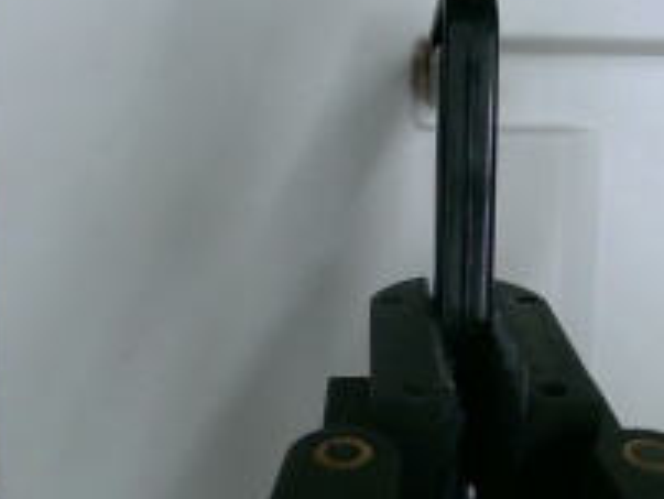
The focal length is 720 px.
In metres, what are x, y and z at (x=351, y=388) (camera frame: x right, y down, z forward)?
(0.003, 0.019, 0.095)

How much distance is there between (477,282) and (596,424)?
0.083 ft

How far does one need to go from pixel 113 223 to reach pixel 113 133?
2.0 cm

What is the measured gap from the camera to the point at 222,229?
167 mm

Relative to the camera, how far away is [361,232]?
0.165m

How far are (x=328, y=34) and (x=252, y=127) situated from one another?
0.026m

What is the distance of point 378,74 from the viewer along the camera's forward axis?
162 millimetres

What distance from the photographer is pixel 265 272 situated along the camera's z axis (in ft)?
0.548

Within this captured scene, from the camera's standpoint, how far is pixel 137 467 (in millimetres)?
172

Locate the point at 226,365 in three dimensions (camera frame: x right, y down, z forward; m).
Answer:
(-0.024, 0.027, 0.169)

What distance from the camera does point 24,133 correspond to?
0.169 metres

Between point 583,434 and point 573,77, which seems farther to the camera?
point 573,77

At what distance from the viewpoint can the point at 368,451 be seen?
2.86 inches

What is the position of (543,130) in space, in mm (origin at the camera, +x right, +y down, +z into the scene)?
(49, -27, 164)

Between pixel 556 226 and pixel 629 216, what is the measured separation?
1.7 cm

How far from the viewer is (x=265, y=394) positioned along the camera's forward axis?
16.9 cm

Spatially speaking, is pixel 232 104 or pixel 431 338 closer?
pixel 431 338

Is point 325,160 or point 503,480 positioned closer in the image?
point 503,480

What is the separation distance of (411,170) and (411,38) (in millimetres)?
29

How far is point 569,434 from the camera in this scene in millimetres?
75

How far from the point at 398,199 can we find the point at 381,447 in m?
0.097
